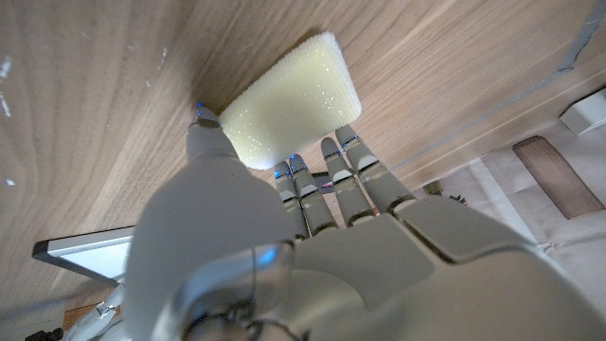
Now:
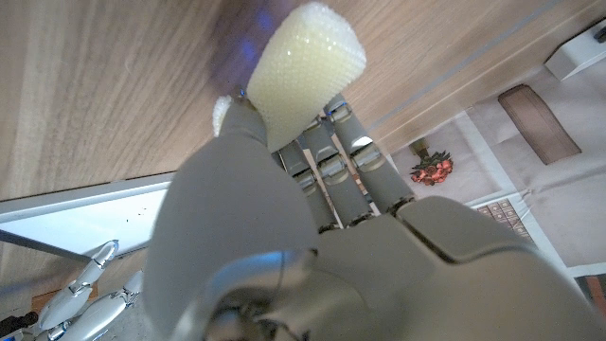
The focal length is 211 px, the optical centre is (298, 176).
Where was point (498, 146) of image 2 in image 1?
[515, 195]
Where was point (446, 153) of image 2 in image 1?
[461, 198]
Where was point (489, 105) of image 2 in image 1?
[503, 154]
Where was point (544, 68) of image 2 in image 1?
[560, 122]
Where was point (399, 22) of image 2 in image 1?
[400, 105]
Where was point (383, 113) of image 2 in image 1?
[392, 163]
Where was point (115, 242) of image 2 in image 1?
hidden
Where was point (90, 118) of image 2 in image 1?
[148, 183]
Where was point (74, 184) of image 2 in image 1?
[125, 225]
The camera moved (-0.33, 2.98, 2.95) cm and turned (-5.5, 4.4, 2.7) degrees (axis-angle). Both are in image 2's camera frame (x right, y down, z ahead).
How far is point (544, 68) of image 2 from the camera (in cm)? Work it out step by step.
Match in image 1: (560, 122)
Lens distortion: small, but non-square pixels can throw off triangulation
Estimated depth ≈ 39.8 cm
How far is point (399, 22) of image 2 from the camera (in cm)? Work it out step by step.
Match in image 1: (400, 105)
Lens distortion: small, but non-square pixels can throw off triangulation
Estimated depth ≈ 17.3 cm
